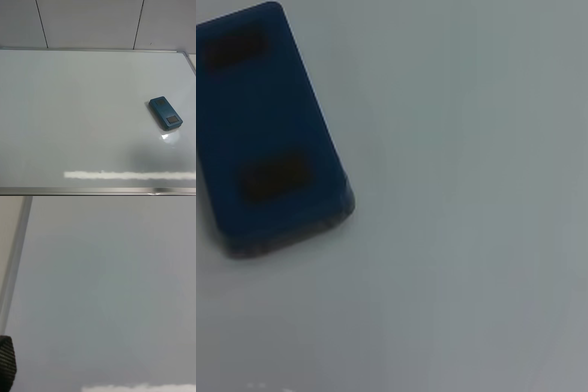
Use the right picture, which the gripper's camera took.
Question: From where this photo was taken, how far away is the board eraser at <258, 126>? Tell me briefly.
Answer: Depth: 39.1 centimeters.

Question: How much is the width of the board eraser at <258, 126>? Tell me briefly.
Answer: Something like 5.5 centimeters.

